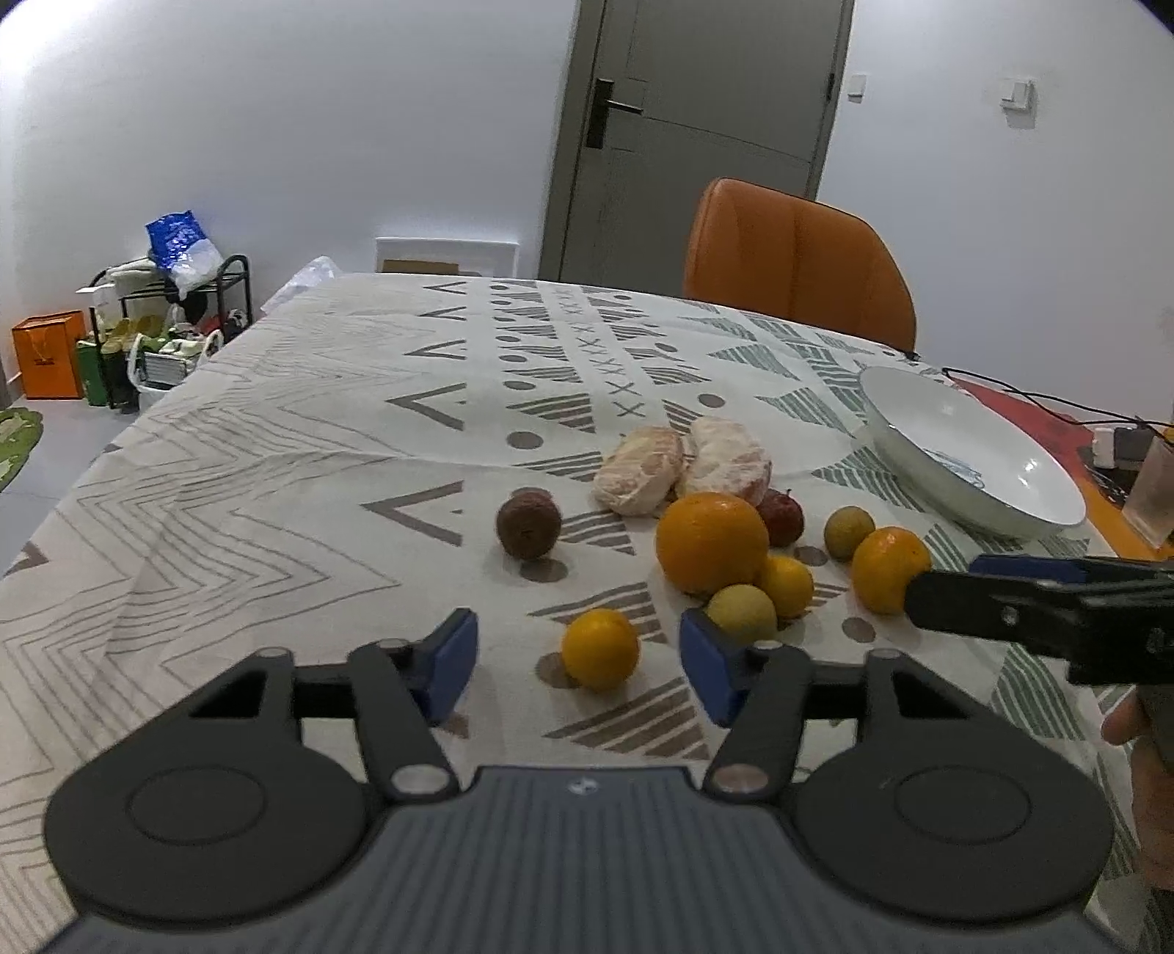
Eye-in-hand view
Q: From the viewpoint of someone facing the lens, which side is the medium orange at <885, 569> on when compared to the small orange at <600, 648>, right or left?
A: Left.
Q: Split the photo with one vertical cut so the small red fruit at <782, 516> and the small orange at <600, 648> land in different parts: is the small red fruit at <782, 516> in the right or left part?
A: Right.
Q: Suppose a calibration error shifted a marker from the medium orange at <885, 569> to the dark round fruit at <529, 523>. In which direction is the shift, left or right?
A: Left.
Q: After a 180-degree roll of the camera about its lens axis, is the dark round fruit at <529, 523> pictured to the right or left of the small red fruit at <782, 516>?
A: Right.
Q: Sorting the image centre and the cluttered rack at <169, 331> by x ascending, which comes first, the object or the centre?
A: The object.
